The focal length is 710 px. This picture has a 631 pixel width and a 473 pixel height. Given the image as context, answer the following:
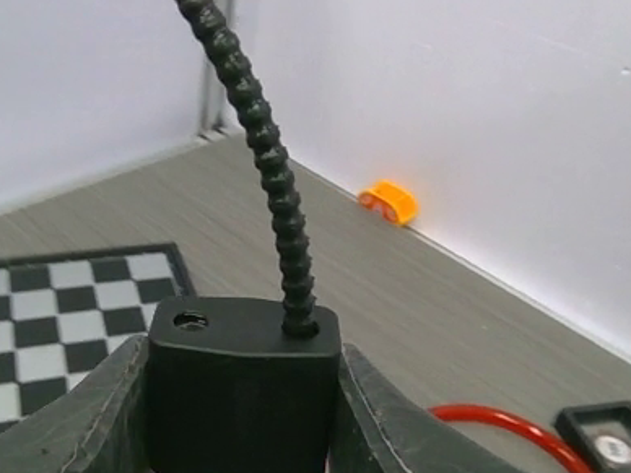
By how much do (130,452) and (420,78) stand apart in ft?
2.279

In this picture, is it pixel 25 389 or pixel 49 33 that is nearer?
pixel 25 389

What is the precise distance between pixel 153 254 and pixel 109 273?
51 millimetres

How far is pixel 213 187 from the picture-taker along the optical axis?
816mm

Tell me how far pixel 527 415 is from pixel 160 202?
0.434 meters

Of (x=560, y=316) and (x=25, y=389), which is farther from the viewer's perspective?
(x=560, y=316)

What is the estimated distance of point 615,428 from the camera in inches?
23.13

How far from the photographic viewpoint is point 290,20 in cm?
85.6

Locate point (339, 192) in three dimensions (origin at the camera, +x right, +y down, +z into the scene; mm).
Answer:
(26, -51, 851)

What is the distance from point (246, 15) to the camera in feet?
2.945

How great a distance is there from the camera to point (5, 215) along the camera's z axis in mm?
706

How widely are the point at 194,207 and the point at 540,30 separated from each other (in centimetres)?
38.6

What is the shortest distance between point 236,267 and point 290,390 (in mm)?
581

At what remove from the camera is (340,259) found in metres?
0.738

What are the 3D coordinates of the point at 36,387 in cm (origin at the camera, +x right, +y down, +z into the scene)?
(-20.9, 11.3, 50.4)

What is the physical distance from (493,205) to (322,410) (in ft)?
2.151

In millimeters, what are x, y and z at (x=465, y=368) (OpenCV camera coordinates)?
(132, 117, 631)

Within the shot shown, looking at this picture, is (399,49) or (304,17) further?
(304,17)

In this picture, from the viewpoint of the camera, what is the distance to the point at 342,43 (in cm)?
81.6

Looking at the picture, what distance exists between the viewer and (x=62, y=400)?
0.104m

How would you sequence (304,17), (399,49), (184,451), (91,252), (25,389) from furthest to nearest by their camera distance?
(304,17), (399,49), (91,252), (25,389), (184,451)

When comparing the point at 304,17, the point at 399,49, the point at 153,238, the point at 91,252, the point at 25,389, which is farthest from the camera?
the point at 304,17

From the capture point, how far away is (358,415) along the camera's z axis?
10.6cm
